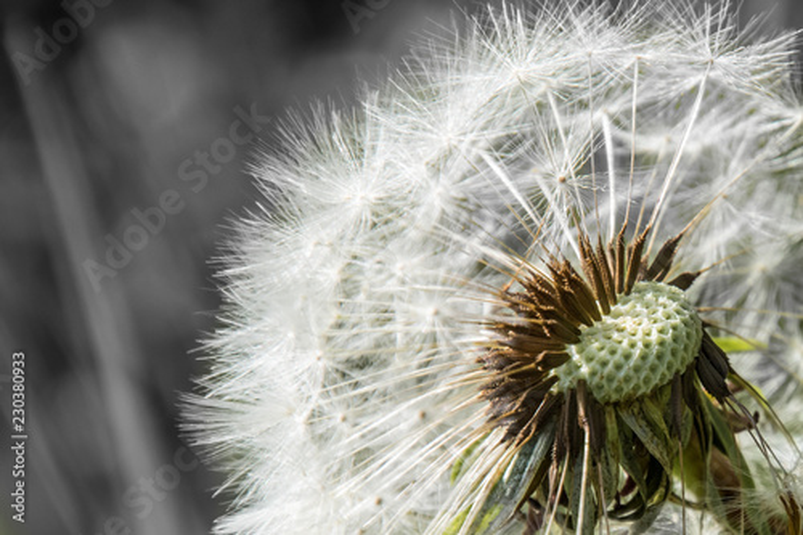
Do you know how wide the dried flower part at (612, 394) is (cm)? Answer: The width across the dried flower part at (612, 394) works out to 1.9 centimetres.
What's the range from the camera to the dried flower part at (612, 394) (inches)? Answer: From the lens, the dried flower part at (612, 394) is about 3.5 inches away.
